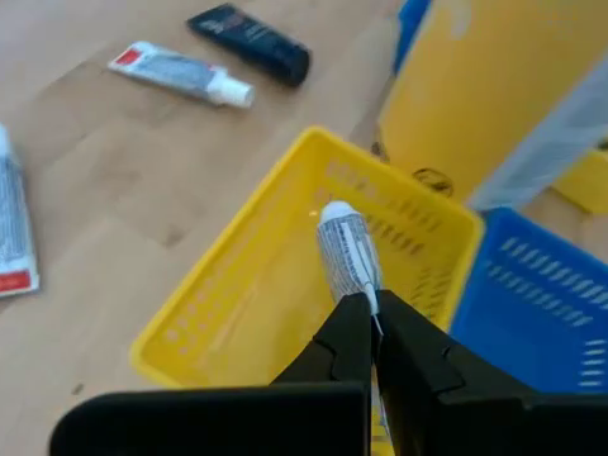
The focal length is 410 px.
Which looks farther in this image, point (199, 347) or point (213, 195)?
point (213, 195)

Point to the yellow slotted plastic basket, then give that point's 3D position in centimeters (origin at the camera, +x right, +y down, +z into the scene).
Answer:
(222, 332), at (-4.4, 5.6, 22.4)

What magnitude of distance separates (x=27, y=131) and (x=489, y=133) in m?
0.272

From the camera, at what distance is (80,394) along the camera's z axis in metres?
0.203

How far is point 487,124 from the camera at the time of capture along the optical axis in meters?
0.179

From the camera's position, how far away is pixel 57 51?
0.303 metres

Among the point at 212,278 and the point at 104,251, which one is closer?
the point at 212,278

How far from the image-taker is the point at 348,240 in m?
0.117

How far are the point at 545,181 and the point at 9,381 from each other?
286mm

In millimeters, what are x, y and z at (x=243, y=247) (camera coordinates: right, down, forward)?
(-30, 10, 209)

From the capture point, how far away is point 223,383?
0.697 ft

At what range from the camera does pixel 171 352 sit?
184 mm

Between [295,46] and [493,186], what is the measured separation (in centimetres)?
18.7

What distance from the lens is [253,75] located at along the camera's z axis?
0.324m

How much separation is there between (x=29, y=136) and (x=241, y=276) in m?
0.167

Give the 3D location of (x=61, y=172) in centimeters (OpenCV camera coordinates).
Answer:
(-14.7, -3.3, 25.8)

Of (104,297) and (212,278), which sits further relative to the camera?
(104,297)

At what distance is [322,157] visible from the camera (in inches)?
9.29
